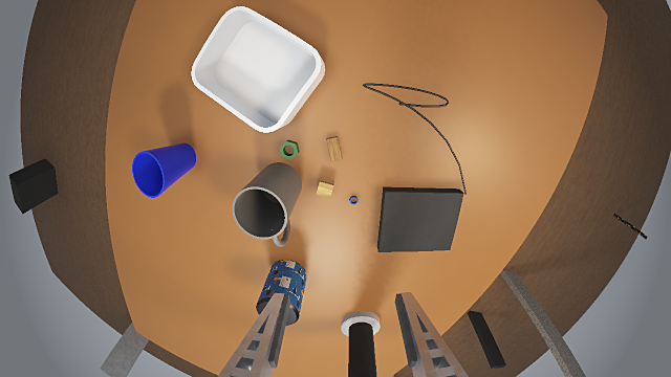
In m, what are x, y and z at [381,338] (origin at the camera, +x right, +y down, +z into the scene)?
(0.117, 0.385, 0.535)

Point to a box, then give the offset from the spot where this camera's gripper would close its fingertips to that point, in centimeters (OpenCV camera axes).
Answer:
(418, 219), offset (13.4, 0.4, 28.8)

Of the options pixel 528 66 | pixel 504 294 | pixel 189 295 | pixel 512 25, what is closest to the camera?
pixel 512 25

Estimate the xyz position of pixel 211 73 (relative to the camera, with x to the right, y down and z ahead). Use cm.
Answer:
(-19.3, -17.8, 31.6)

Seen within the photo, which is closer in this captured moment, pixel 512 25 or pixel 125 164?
pixel 512 25

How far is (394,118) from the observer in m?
0.347

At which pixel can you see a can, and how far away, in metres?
(287, 283), 0.385 metres

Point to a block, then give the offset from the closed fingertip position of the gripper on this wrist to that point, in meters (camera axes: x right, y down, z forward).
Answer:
[333, 149], offset (-0.005, -0.105, 0.263)

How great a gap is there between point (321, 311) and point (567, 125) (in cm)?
66.8

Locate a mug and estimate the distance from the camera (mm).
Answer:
(264, 207), 371 mm

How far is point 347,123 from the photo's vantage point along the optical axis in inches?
13.88

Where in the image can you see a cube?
[325,187]

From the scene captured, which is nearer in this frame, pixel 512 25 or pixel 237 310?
pixel 512 25

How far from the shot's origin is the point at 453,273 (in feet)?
1.476

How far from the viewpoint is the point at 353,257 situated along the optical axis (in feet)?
1.439

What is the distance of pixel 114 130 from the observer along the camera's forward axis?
362 mm

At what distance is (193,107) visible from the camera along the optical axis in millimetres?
348

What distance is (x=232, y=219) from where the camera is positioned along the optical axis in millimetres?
421

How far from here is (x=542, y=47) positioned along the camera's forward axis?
276 millimetres

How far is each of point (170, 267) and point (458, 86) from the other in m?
0.712

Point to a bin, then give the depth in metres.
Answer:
(257,69), 0.323 metres

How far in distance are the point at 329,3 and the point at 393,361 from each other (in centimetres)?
86.0

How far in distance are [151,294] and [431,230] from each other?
77.3cm
